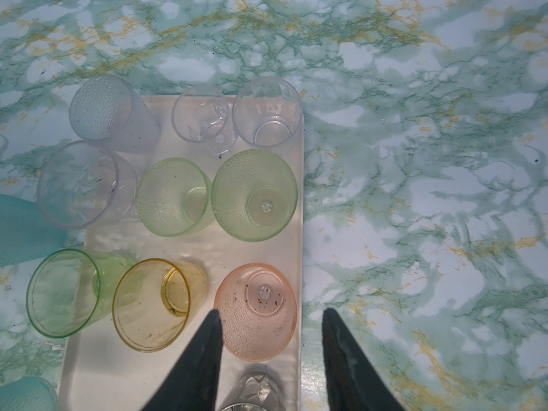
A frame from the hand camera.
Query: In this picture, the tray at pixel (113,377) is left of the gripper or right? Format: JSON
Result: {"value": "left"}
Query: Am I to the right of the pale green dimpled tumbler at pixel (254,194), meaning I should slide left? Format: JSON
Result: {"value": true}
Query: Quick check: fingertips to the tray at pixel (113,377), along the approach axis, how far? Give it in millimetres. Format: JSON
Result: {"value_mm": 104}
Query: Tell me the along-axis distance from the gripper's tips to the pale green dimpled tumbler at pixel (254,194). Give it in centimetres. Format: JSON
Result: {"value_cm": 13.1}
